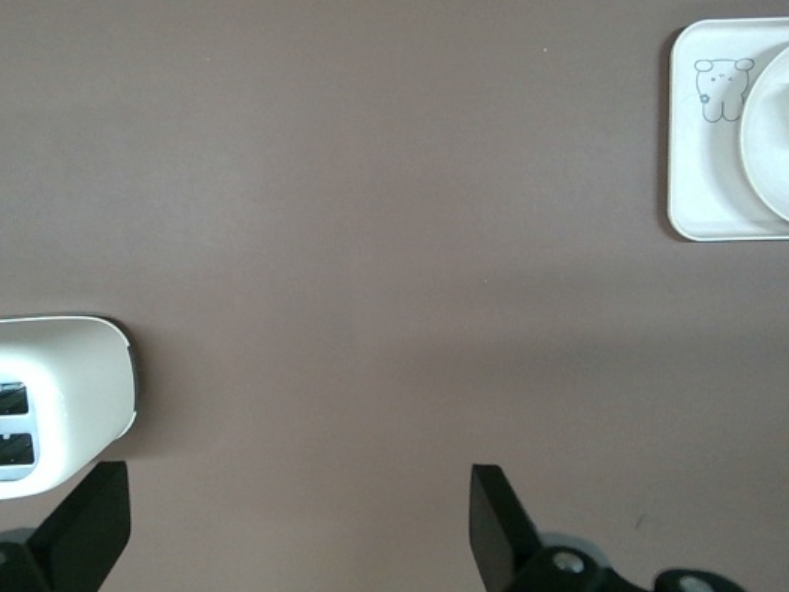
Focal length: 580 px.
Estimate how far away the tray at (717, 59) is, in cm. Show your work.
Physical size ≈ 22.0 cm
Edge pixels: (738, 20), (738, 239)
Size in the image = 239 − 20 = 219 px
Depth = focal length × physical size ÷ size in the image = 580 × 22.0 ÷ 219 = 58.3 cm
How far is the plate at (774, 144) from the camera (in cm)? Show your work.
Physical size ≈ 15.2 cm
Edge pixels: (774, 59), (774, 212)
Size in the image = 212 − 59 = 153 px
Depth = focal length × physical size ÷ size in the image = 580 × 15.2 ÷ 153 = 57.6 cm
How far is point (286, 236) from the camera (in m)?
0.604
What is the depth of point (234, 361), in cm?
61.4
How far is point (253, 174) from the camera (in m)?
0.599
